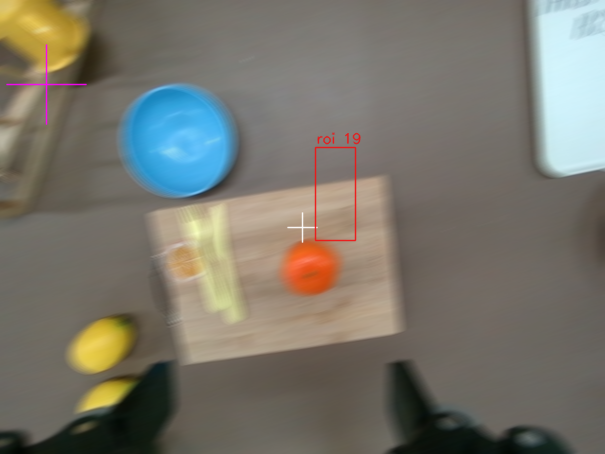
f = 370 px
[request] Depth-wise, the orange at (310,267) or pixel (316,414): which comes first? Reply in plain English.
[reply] Checking the orange at (310,267) against pixel (316,414), the one with less depth is the orange at (310,267).
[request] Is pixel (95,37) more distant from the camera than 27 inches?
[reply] Nope.
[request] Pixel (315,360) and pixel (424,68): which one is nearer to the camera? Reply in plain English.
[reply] Of pixel (315,360) and pixel (424,68), the shallower in depth is pixel (424,68).
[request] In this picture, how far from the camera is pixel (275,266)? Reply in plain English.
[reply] The camera is separated from pixel (275,266) by 20.7 inches.
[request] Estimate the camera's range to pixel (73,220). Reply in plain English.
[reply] The camera depth at pixel (73,220) is 20.4 inches.
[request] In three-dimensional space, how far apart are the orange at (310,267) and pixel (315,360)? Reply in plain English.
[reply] The orange at (310,267) and pixel (315,360) sit about 7.3 inches from each other.
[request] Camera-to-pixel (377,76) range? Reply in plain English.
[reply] From where the picture was taken, pixel (377,76) is about 19.3 inches away.
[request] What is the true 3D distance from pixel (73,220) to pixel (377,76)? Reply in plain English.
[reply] The distance from pixel (73,220) to pixel (377,76) is 18.5 inches.
